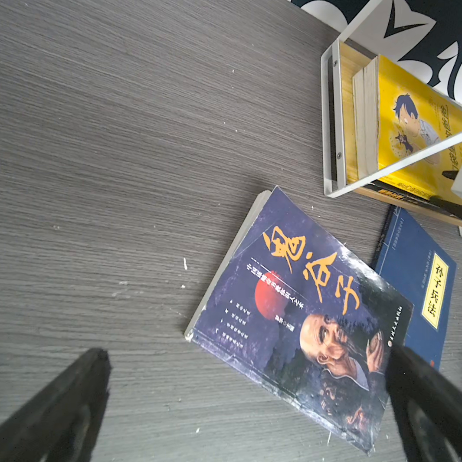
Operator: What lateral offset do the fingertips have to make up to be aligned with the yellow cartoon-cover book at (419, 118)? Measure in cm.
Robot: 21.1 cm to the right.
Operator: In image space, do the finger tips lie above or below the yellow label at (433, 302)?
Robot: Below.
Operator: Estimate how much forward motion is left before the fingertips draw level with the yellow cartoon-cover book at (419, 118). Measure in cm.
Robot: About 29.3 cm.
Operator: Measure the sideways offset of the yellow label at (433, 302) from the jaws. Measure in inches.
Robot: 9.7 in to the right.
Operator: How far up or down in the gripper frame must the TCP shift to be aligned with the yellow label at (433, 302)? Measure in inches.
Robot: 7.6 in down.
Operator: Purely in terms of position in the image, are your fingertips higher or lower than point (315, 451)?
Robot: Higher.
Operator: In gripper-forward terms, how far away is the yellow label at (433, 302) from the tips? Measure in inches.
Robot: About 8.7 in.
